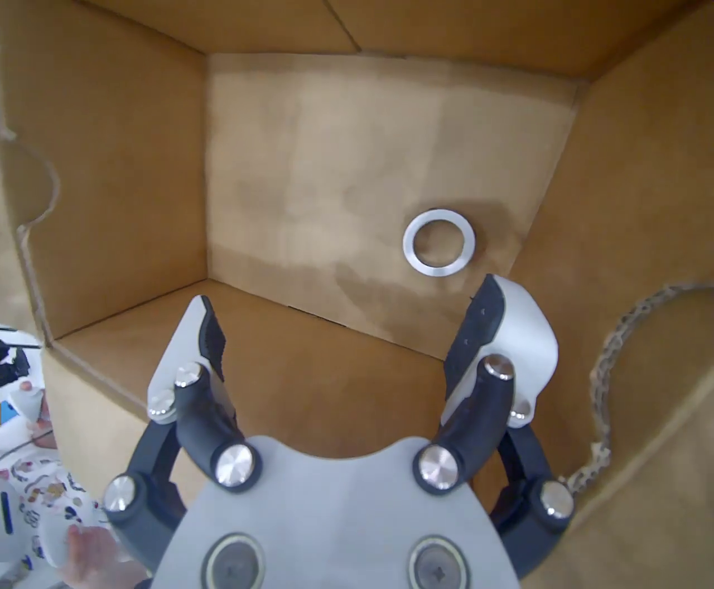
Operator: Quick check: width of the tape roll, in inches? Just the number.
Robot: 2.1
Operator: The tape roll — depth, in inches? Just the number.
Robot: 7.5
